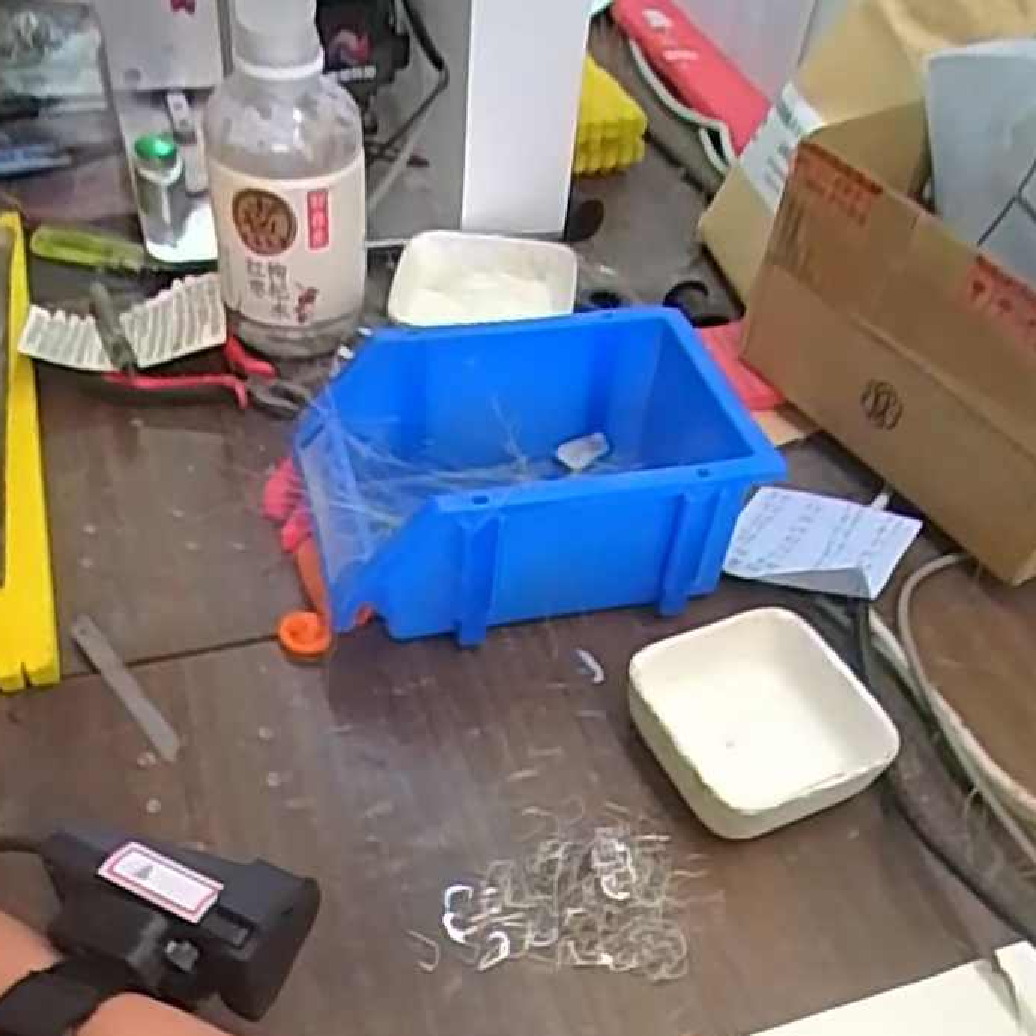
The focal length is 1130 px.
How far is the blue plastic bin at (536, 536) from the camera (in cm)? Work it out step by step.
Edge pixels: (305, 500), (783, 458)
Real size ≈ 21.0 cm
Size in pixels = sqrt((783 - 305)^2 + (500 - 458)^2) = 480 px
Distance = focal length * real size / size in pixels = 1130 * 21.0 / 480 = 49.4 cm
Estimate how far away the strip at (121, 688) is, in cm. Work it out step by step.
Edge pixels: (75, 619), (177, 759)
Real size ≈ 6.7 cm
Size in pixels = sqrt((177 - 75)^2 + (759 - 619)^2) = 173 px
Distance = focal length * real size / size in pixels = 1130 * 6.7 / 173 = 43.8 cm
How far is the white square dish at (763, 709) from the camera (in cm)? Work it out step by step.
Edge pixels: (692, 629), (819, 812)
Real size ≈ 8.7 cm
Size in pixels = sqrt((819 - 692)^2 + (812 - 629)^2) = 223 px
Distance = focal length * real size / size in pixels = 1130 * 8.7 / 223 = 44.1 cm
